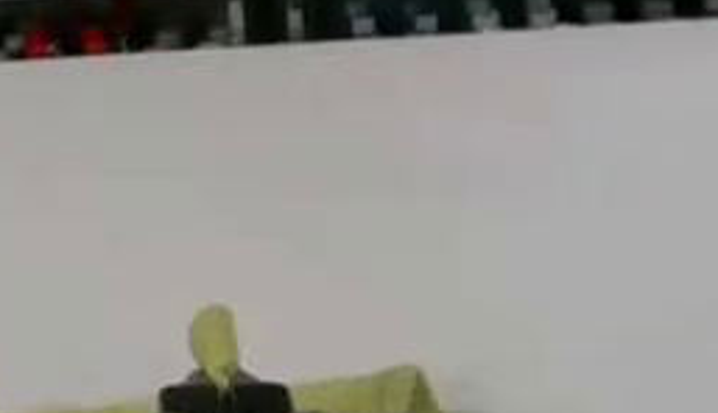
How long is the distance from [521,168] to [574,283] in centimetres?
8.7

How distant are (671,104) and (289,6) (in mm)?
577

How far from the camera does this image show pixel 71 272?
0.380 m

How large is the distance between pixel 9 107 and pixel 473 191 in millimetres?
276

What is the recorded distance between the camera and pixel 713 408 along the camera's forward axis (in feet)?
1.018

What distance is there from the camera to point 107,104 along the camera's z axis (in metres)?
0.518

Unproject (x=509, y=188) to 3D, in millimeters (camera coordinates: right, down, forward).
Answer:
(64, -8, 427)

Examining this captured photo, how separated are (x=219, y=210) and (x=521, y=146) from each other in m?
0.147

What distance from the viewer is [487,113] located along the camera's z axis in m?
0.491

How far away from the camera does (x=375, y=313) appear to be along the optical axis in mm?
353

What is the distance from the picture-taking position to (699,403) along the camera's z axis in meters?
0.313

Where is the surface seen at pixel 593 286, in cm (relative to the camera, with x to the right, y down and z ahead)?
(8.5, 3.0, 36.5)

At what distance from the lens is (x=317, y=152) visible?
46.3cm

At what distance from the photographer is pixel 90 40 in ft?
3.806

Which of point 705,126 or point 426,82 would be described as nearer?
point 705,126

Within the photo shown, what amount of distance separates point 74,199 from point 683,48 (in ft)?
1.127

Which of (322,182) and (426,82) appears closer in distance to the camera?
(322,182)

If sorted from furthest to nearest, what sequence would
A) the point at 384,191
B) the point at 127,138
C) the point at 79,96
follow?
the point at 79,96
the point at 127,138
the point at 384,191

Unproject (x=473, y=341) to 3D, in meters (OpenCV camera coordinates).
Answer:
(0.039, 0.048, 0.339)

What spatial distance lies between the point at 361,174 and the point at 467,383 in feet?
0.484

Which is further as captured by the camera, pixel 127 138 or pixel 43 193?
pixel 127 138

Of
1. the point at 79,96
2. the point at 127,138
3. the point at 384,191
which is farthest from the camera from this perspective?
the point at 79,96

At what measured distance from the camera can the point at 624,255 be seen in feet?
1.256
